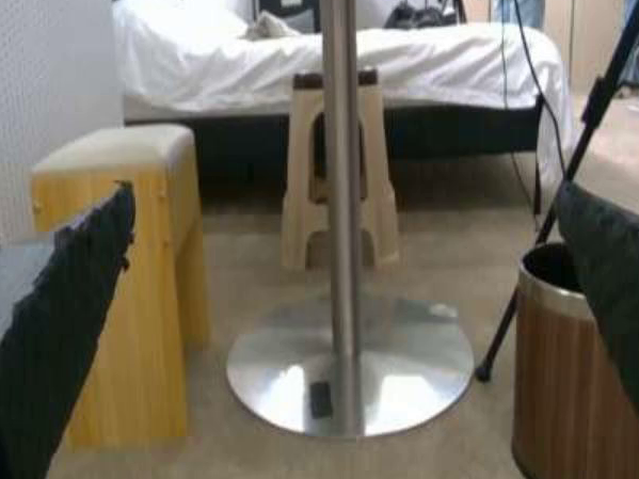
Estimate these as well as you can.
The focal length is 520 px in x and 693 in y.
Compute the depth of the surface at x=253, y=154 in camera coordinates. about 1847 mm
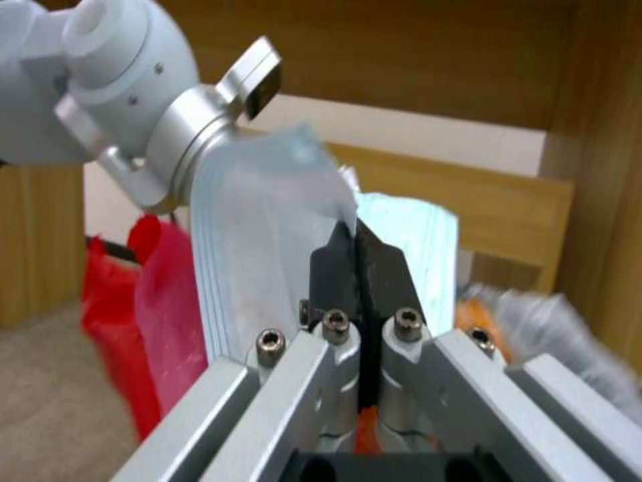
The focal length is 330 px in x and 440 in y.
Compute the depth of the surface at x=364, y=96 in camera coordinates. about 812 mm
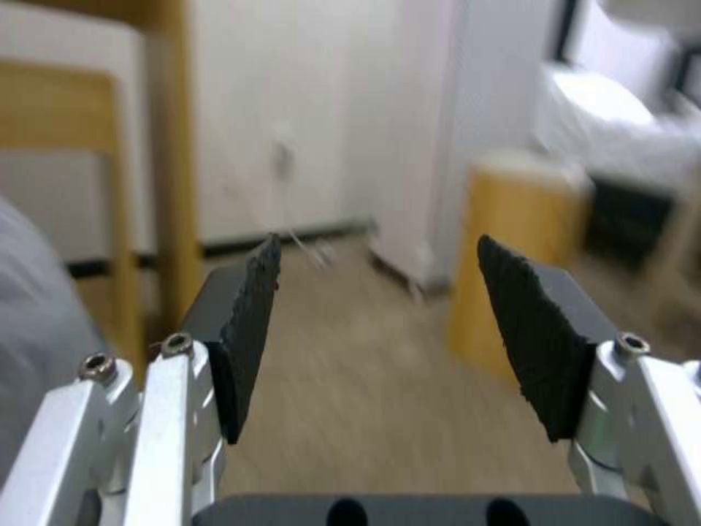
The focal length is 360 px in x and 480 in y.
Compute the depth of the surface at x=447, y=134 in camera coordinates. about 1226 mm
